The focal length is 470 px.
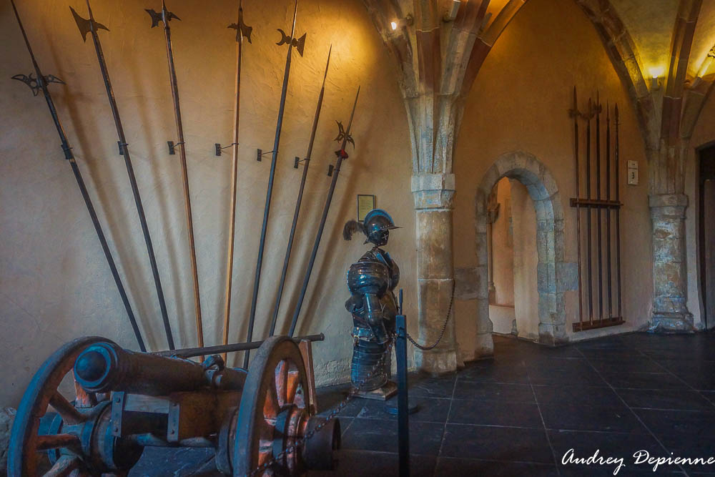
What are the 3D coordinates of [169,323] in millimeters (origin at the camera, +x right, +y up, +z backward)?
(-1425, -646, -3539)

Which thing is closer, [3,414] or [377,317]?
[3,414]

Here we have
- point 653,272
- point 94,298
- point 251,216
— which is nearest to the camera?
point 94,298

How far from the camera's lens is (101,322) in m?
3.30

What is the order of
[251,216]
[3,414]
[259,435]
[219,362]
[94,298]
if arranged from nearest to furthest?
[259,435], [219,362], [3,414], [94,298], [251,216]

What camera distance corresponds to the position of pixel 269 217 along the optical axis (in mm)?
4102

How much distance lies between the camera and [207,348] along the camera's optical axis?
3035 millimetres

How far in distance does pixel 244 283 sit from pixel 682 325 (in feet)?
21.6

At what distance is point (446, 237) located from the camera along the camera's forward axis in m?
4.86

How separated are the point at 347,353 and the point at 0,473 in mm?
2707

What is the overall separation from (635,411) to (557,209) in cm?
303

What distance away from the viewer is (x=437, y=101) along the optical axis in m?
4.84

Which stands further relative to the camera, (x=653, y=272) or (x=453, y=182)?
(x=653, y=272)

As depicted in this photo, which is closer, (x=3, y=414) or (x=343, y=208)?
(x=3, y=414)

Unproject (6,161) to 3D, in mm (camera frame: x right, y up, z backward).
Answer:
(-2269, 500, -3016)

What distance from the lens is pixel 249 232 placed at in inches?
156

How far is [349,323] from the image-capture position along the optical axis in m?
4.54

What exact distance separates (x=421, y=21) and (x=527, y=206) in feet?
10.2

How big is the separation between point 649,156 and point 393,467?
6738mm

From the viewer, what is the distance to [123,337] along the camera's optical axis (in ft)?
11.1

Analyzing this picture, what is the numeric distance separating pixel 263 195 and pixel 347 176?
0.93m

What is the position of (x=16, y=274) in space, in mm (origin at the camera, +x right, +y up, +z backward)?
(-2212, -237, -3027)

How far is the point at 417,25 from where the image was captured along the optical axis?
14.9ft
